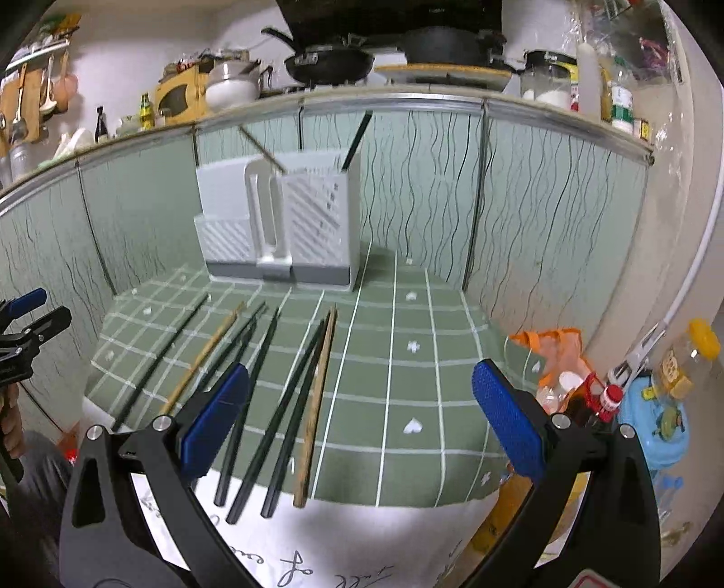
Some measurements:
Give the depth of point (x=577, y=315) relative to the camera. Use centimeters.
57.7 centimeters
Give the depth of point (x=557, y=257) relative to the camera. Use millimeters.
532 millimeters
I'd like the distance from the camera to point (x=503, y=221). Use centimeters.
54.9 centimeters
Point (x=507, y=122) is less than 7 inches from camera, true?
No
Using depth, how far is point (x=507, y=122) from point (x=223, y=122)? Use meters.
0.784 meters
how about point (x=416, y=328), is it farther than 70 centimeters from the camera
No
